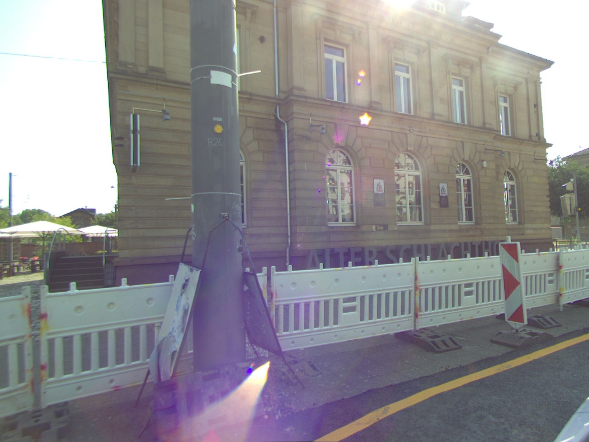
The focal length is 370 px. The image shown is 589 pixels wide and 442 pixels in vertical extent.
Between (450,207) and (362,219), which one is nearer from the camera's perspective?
(362,219)

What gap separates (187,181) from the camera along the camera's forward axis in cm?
1113

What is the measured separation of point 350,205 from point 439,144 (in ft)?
15.7

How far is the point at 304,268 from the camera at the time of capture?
11.6 meters

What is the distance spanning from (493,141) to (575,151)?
25891 mm

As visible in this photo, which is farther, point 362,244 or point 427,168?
point 427,168

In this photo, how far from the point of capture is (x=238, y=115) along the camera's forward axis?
341 cm

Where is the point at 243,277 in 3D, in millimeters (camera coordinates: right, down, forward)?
(-1584, 1718, 11594)

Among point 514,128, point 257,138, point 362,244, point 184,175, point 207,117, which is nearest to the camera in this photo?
point 207,117

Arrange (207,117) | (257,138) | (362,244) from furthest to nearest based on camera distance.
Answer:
(362,244), (257,138), (207,117)

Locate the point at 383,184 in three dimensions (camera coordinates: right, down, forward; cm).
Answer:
(338, -134, 1372)

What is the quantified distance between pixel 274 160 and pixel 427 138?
267 inches

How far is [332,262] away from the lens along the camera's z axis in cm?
1255

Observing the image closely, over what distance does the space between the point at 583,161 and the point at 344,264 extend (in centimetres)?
4399

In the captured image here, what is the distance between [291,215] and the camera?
1241 centimetres

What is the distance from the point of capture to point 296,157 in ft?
40.0

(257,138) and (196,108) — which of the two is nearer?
(196,108)

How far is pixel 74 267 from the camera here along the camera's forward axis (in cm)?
1065

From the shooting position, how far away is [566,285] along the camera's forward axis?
6431 millimetres

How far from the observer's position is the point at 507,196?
60.4ft

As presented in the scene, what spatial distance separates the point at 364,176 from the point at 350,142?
4.38 feet

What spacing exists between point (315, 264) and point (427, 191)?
20.6 feet

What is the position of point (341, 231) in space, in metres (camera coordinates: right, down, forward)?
(1.66, 0.34, 12.82)
